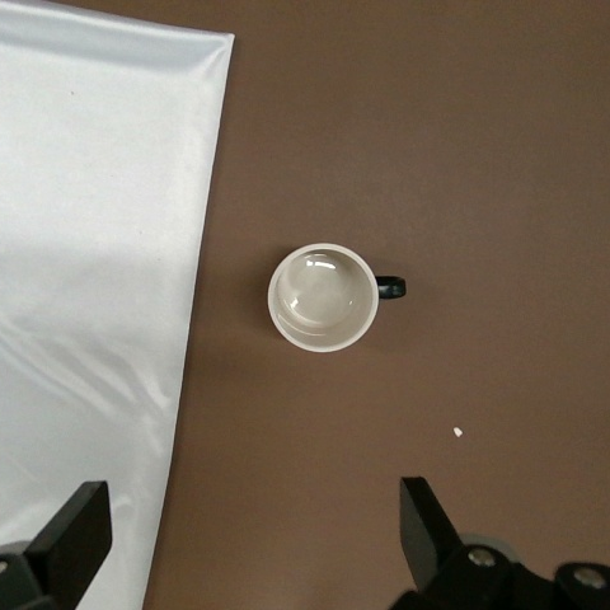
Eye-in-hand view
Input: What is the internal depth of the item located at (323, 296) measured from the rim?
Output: 8cm
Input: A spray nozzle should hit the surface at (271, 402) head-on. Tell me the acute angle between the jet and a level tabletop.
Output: 90 degrees
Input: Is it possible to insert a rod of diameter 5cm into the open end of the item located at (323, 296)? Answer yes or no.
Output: yes
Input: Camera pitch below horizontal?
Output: 82 degrees
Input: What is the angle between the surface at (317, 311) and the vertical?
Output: 87 degrees
